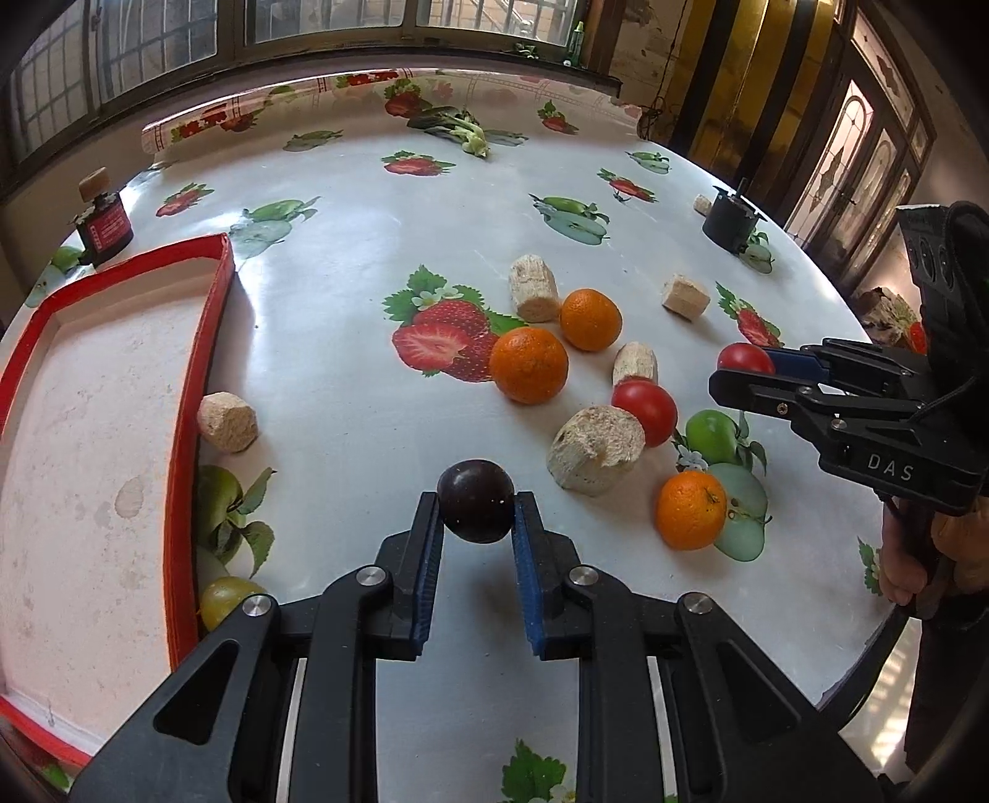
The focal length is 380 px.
Prompt: How is the dark purple plum positioned relative to the camera? Give its x, y, z in millimetres, where the axes are x right, y down, z forward.
Response: [0, 27, 107]

